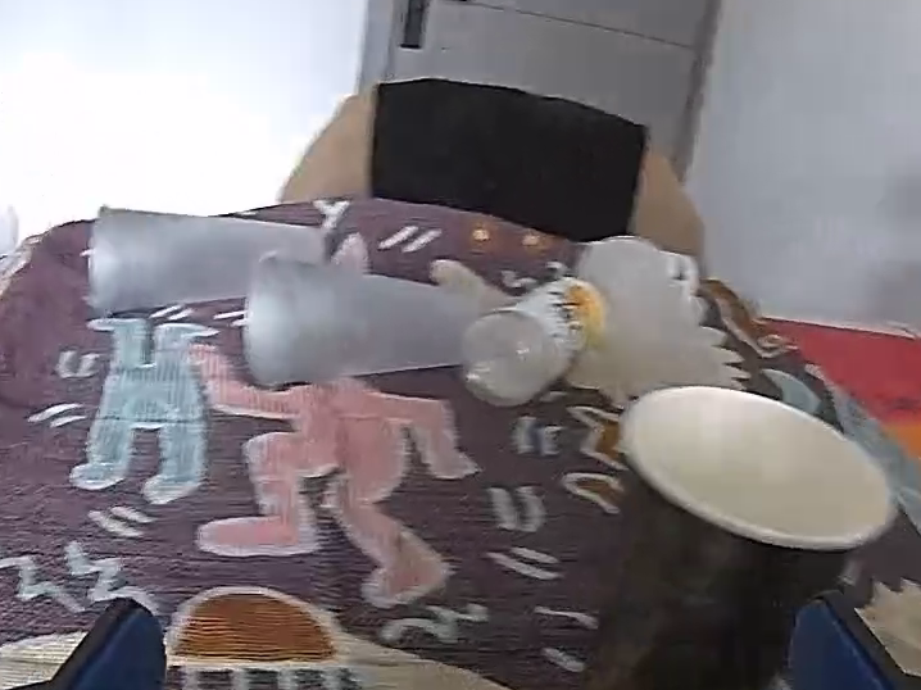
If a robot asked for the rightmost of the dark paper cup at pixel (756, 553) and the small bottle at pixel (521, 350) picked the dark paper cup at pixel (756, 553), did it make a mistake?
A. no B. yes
A.
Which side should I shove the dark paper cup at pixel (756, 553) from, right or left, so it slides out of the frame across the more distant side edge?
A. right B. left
A.
